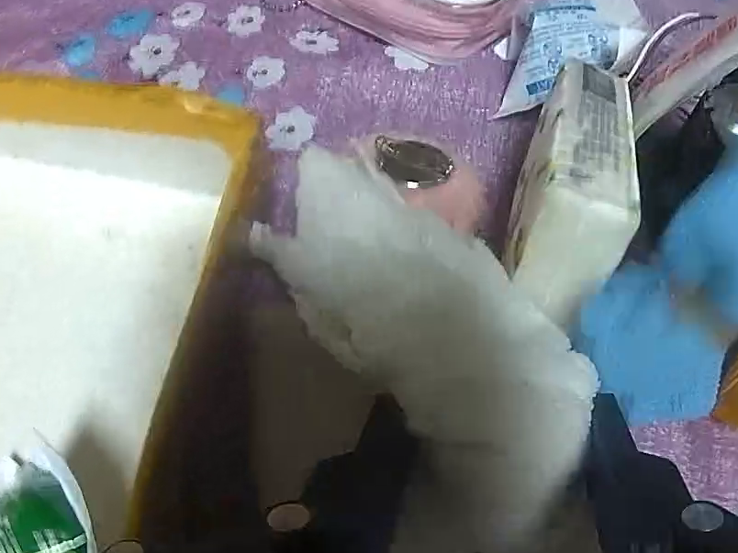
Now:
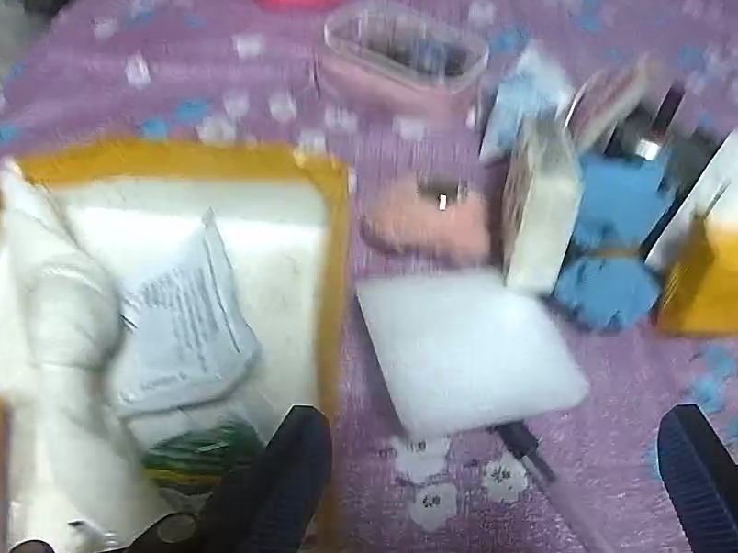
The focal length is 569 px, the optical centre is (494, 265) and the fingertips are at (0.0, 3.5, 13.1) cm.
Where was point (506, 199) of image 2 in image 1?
[515, 186]
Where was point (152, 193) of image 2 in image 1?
[44, 139]
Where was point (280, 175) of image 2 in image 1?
[173, 129]
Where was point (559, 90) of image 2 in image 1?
[624, 27]
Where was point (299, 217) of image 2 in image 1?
[208, 184]
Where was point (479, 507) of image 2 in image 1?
out of view
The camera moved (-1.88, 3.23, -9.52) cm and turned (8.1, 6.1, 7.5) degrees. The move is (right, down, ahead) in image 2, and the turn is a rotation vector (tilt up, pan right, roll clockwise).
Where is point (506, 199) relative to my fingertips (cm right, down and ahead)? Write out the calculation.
In image 1: (515, 186)
Lens distortion: small
Without the rotation = (515, 186) rotated by (-8.1, -6.1, -7.5) degrees = (449, 269)
Disparity in y = 269 - 199 = 70 px
Pixels from centre = 269 - 265 = 4 px
Depth = (focal length * move down - pixels from centre * move ahead) / disparity = (569 * 3.23 - 4 * (-9.52)) / 70 = (1837.87 - (-38.08)) / 70 = 1875.95 / 70 = 26.8 cm
Right of the camera = (x - centre x) * depth / focal length = (506 - 494) * 26.8 / 569 = 0.6 cm
Down from the camera = (y - centre y) * depth / focal length = (199 - 265) * 26.8 / 569 = -3.1 cm
Offset = (right, down, depth) - fingertips = (0.6, -3.1, 26.8) - (0.0, 3.5, 13.1) = (0.6, -6.6, 13.7) cm
Between the fingers? no
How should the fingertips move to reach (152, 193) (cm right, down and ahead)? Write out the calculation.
In image 1: (44, 139)
Lens distortion: too large to triangulate
Depth ≈ 22.8 cm
Right of the camera ≈ -15.8 cm
Down from the camera ≈ -3.4 cm
Offset = (right, down, depth) - fingertips = (-15.8, -3.4, 22.8) - (0.0, 3.5, 13.1) = (-15.8, -6.9, 9.7) cm
Between the fingers? no
